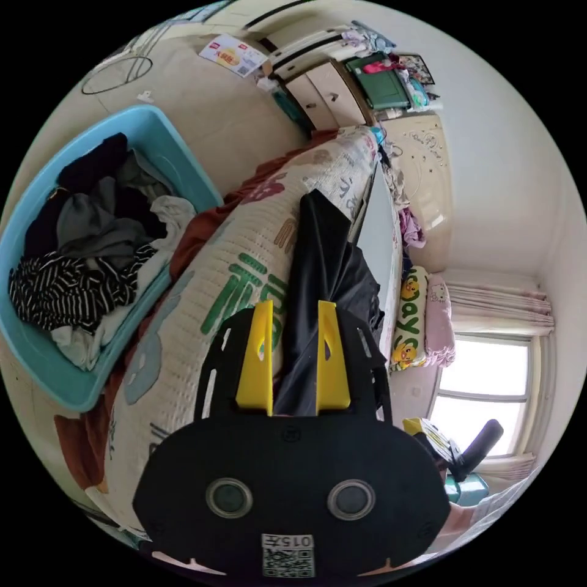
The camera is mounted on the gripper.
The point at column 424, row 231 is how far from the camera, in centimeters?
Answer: 205.5 centimeters
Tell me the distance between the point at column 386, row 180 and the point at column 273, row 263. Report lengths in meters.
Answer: 1.674 meters
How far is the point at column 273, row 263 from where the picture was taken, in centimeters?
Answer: 27.5 centimeters
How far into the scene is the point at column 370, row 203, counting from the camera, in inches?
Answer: 24.8 inches
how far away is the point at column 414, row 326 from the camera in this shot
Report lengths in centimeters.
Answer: 165.8 centimeters
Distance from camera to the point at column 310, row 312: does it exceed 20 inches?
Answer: no
